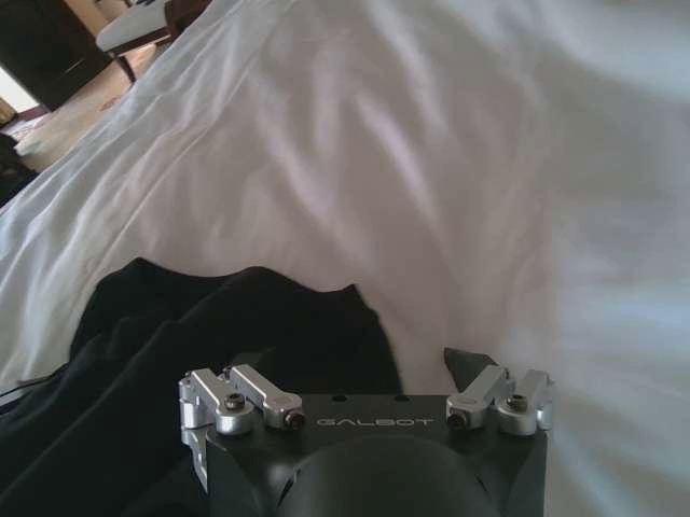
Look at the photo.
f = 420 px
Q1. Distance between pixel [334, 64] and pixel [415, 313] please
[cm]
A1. 31.1 cm

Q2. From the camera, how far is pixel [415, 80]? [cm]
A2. 33.8 cm

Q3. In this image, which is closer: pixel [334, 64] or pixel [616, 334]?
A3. pixel [616, 334]

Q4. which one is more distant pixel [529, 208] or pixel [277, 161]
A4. pixel [277, 161]

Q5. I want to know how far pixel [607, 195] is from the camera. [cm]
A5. 20.5 cm

